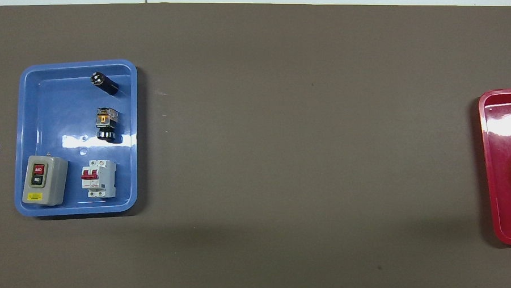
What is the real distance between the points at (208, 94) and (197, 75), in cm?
5.2
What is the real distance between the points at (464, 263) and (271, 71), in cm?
59.9
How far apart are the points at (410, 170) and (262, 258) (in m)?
0.375
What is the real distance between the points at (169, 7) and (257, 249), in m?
0.587
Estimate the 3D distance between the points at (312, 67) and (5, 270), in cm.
80.0
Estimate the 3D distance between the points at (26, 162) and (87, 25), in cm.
33.5
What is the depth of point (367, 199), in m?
0.849
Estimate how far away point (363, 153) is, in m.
0.859
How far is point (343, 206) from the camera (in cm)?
84.8
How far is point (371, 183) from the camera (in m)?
0.849
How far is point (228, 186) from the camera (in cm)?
85.2
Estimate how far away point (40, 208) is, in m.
0.810
